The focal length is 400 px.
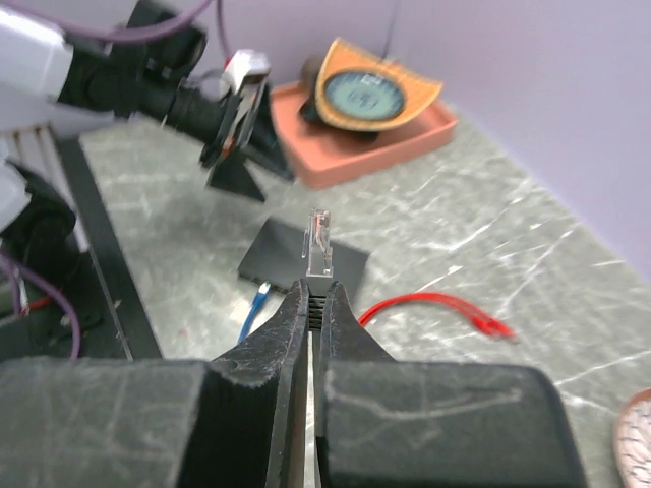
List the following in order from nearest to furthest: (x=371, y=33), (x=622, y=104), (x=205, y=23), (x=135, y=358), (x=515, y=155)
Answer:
(x=135, y=358), (x=622, y=104), (x=205, y=23), (x=515, y=155), (x=371, y=33)

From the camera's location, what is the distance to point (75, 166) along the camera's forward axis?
630 mm

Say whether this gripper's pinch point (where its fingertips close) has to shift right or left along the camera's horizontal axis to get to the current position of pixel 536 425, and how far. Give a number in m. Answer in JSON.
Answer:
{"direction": "right", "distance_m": 0.021}

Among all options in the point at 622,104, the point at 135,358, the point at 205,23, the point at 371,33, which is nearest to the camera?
the point at 135,358

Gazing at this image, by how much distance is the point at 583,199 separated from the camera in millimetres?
702

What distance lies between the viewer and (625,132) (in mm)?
607

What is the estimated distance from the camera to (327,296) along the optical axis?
12.7 cm

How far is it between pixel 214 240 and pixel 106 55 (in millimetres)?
279

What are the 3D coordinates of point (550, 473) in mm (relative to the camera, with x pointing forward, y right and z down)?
(29, 16, 17)

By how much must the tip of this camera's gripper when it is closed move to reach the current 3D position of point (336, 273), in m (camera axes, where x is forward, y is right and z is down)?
(0.400, 0.010, 0.025)

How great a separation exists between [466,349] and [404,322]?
0.089m

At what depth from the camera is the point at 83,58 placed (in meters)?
0.350

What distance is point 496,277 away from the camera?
2.019 ft

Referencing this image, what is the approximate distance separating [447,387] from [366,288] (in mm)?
543

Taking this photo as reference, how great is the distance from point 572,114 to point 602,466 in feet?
1.723

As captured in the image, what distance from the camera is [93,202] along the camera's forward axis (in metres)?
0.593

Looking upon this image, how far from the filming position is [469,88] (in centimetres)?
82.8

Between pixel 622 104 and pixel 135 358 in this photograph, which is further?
pixel 622 104

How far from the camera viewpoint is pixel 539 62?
26.75 inches

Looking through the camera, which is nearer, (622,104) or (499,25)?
(622,104)

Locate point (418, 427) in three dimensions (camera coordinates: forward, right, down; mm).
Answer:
(31, 7, 14)

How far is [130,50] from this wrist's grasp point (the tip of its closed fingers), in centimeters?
35.5

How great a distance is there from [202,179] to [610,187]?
26.37 inches

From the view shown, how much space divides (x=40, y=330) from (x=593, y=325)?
0.740 m

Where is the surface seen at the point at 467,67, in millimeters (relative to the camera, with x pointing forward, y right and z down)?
(810, 273, -355)

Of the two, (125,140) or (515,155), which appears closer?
(125,140)

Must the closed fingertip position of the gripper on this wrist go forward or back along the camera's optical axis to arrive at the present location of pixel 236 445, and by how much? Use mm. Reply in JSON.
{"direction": "back", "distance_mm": 101}
